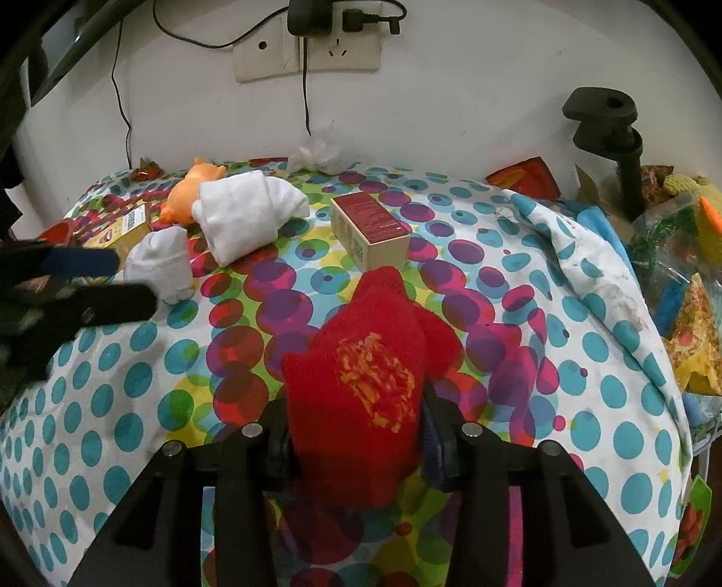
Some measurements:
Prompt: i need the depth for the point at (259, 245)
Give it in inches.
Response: 7.2 inches.

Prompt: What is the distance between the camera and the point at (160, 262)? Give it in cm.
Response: 13.1 centimetres.

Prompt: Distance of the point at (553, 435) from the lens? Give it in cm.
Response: 10.5 centimetres.

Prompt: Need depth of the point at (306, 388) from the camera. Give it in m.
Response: 0.073 metres.

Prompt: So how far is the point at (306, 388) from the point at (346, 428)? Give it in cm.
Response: 1.6 centimetres.

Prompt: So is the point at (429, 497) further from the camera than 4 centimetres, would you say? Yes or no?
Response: Yes.

